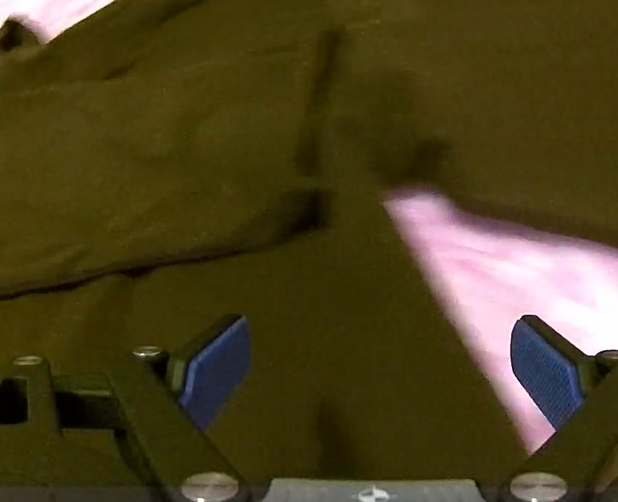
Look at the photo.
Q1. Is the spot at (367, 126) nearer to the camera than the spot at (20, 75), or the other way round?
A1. The spot at (367, 126).

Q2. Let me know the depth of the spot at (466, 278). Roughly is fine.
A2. 205 mm.

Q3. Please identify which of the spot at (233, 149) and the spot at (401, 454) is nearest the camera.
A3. The spot at (401, 454).

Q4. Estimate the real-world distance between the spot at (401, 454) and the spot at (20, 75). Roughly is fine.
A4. 346 mm.

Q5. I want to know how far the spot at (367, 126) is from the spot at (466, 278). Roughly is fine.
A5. 84 mm.

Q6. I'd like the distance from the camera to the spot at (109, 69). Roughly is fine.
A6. 332 mm.

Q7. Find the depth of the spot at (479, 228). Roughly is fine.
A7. 212 mm.

